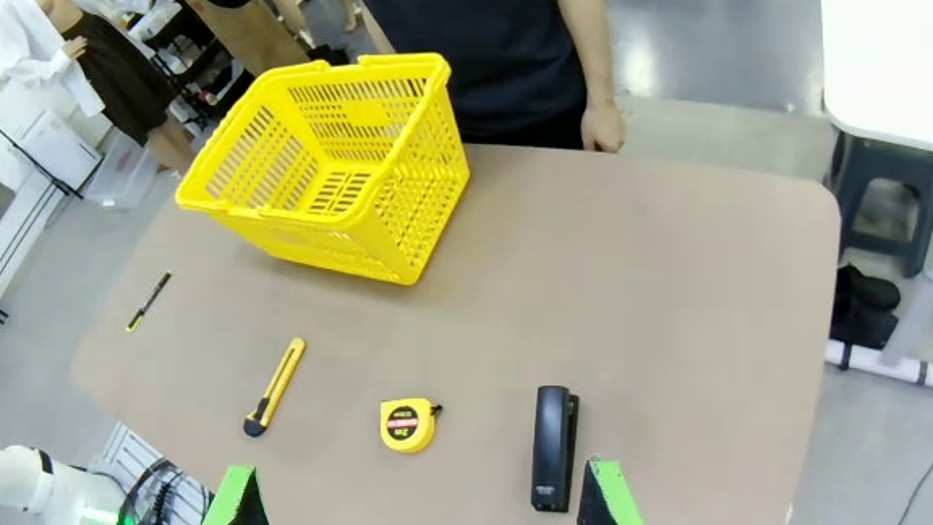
### A slot cut to match the width of the black stapler is used for the basket at (x=336, y=167). Is the slot too narrow or too wide for it?
Too narrow.

### If a camera's view just spans the black stapler, would the basket at (x=336, y=167) at that same distance fit inside it too?
No.

